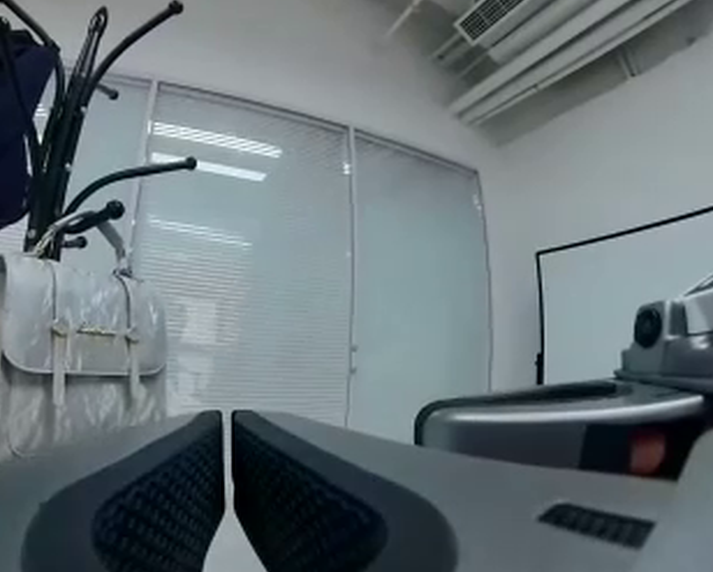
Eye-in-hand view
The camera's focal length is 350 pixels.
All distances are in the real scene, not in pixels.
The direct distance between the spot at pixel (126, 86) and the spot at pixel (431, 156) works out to 6.2 feet.
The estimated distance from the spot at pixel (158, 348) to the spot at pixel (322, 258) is 4.6 feet.
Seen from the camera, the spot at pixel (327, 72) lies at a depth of 6.2 feet.
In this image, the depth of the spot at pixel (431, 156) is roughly 7.5 feet.
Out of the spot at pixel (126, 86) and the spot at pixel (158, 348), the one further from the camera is the spot at pixel (126, 86).
